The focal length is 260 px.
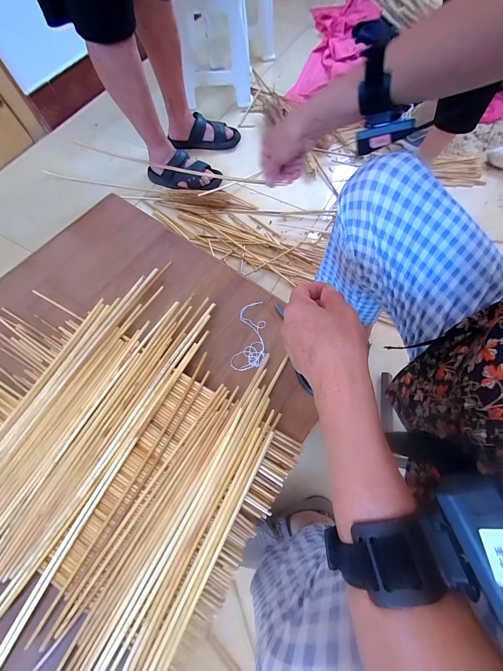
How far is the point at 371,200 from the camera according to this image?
33.3 cm

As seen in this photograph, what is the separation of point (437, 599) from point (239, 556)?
0.296m

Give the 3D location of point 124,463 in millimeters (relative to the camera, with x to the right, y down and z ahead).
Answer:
(-194, 195, 397)

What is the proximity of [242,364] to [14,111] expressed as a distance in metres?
1.346

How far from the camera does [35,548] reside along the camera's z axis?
0.360 m

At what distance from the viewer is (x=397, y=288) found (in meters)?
0.376

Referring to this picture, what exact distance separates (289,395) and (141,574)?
31.9 centimetres

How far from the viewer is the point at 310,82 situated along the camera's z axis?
1252 mm

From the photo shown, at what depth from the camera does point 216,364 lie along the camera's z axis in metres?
0.464

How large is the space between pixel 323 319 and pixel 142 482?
0.366m

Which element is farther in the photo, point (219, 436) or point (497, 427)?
point (219, 436)

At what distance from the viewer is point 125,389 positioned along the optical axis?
1.417 feet

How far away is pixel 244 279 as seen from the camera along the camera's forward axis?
52.2cm

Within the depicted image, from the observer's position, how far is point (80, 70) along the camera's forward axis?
113.3cm

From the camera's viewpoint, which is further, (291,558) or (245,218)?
(245,218)

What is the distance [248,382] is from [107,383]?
0.785ft

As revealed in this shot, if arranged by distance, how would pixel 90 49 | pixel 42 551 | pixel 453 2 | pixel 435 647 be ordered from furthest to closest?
pixel 90 49
pixel 42 551
pixel 453 2
pixel 435 647

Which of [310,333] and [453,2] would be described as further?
[453,2]

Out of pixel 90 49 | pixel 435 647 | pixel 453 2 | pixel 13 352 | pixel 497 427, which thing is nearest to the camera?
pixel 435 647

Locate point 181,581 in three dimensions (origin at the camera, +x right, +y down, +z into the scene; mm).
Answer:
(-93, 324, 343)

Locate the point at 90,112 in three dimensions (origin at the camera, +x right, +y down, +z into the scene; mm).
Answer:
(-672, -928, 1086)

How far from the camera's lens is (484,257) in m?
0.330

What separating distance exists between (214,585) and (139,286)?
1.578ft
